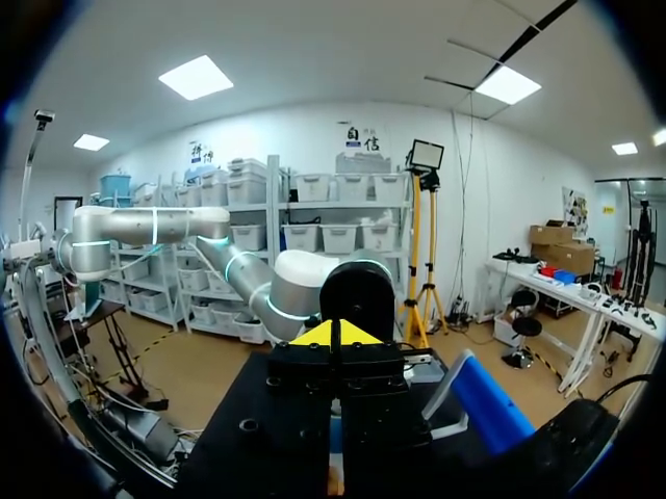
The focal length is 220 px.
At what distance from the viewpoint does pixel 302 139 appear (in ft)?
7.30

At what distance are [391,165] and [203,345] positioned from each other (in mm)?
2769

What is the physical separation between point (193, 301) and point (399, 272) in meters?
2.38

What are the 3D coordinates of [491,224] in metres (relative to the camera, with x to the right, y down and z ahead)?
(1.959, -0.241, 2.289)

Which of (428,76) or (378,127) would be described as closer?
(428,76)

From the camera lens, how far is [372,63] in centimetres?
145.0

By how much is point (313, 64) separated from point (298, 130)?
0.84 meters

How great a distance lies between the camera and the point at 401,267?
2216 mm

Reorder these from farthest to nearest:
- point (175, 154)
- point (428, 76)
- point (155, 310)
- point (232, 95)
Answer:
point (175, 154) > point (155, 310) > point (232, 95) > point (428, 76)

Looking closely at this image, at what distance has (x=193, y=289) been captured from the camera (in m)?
1.88

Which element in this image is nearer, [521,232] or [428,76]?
[428,76]

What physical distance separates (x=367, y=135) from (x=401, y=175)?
824 millimetres

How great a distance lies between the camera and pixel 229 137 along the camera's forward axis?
87.82 inches

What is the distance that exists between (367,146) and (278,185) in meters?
1.10

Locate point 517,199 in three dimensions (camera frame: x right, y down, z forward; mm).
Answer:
(2505, -611, 2247)

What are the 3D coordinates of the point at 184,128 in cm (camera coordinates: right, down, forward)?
(-215.0, -161.3, 221.6)

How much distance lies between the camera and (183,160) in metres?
2.26

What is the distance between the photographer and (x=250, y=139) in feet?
7.32

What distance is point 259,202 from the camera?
77.32 inches

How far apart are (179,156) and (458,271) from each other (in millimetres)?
3919

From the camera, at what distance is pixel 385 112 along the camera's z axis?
2175 mm

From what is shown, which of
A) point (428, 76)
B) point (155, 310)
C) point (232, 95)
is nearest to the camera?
point (428, 76)

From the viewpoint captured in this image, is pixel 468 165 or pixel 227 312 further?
pixel 468 165
